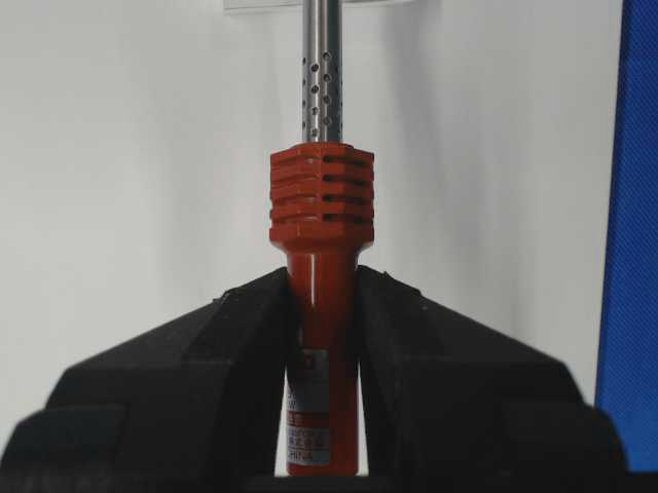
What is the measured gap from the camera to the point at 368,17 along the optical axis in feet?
0.707

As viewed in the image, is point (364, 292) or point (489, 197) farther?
point (489, 197)

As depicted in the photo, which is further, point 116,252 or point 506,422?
point 116,252

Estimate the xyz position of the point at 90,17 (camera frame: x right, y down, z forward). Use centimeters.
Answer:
(-7.2, -7.4, 20.6)

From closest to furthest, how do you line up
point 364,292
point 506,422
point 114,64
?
point 506,422
point 364,292
point 114,64

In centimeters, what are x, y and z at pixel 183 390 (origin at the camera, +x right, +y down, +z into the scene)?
(-1.6, 1.5, 7.5)

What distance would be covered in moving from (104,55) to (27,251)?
69 mm

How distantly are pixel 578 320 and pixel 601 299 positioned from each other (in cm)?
1.5

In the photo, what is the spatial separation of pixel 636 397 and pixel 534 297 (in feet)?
0.229

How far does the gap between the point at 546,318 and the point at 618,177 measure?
2.31 inches

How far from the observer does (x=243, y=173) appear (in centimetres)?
22.4

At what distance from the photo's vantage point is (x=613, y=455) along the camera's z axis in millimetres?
67

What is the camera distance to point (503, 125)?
231mm

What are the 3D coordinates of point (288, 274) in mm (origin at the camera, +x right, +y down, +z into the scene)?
(-8, 4, 148)

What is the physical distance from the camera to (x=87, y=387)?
76 mm

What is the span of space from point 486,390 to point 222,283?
0.167 meters

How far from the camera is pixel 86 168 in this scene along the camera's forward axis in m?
0.218

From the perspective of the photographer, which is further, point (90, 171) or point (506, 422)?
point (90, 171)

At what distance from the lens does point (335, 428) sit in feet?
0.458

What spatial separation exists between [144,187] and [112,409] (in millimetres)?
160

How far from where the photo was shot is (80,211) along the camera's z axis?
0.726 feet

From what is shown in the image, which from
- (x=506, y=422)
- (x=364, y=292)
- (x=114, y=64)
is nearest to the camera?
(x=506, y=422)

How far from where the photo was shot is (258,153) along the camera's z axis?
22.3 centimetres
